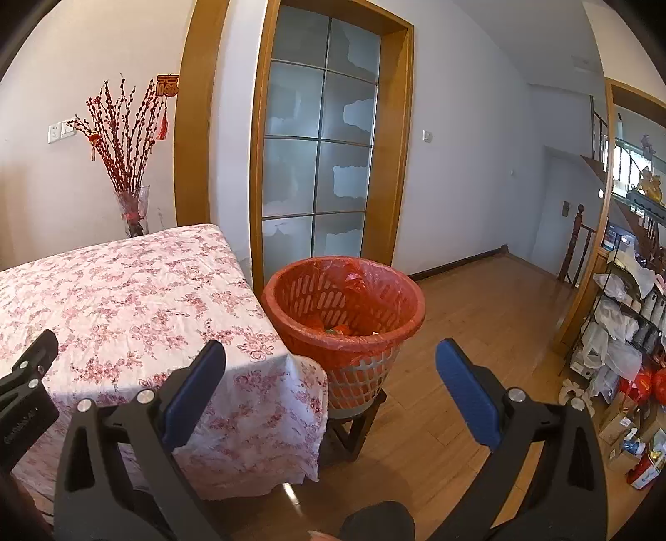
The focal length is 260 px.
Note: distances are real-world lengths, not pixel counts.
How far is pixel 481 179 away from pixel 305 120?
192.7 cm

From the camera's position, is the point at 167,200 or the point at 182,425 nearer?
the point at 182,425

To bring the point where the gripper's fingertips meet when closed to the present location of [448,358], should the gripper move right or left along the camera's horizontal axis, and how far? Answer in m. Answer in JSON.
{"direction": "right", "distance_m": 0.050}

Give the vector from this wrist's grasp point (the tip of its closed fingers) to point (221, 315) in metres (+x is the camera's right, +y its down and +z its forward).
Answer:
(-0.155, 0.024, 0.202)

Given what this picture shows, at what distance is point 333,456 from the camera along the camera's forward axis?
2.584 ft

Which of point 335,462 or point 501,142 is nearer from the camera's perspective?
point 335,462

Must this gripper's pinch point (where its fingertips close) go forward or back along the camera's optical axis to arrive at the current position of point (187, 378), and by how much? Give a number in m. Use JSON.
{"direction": "back", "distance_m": 0.052}

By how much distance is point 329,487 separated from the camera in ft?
2.174

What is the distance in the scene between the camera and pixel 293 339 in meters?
0.360

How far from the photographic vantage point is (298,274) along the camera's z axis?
1.737 feet

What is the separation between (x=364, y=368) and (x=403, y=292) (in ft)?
0.609

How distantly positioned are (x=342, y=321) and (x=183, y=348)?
1.362ft

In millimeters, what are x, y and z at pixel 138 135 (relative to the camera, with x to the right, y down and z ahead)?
(-631, -449, 566)

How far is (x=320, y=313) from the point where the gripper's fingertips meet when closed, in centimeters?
47.6

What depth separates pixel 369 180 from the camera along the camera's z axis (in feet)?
6.024

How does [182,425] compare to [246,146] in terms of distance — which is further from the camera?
[246,146]

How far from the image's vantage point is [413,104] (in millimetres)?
1433

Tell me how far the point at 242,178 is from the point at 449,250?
206.0 cm

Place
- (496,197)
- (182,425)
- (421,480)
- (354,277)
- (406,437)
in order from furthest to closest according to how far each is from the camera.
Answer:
1. (496,197)
2. (406,437)
3. (421,480)
4. (354,277)
5. (182,425)

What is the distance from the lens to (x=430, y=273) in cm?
230.9

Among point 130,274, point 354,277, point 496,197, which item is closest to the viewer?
point 130,274

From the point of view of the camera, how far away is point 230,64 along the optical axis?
805 millimetres

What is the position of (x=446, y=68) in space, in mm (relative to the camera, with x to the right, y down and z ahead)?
(942, -1665, 1428)

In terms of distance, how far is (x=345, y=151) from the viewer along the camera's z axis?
5.444ft

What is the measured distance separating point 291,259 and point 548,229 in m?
4.621

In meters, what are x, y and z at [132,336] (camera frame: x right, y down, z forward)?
(-0.266, 0.086, 0.257)

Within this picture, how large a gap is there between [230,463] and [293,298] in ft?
1.162
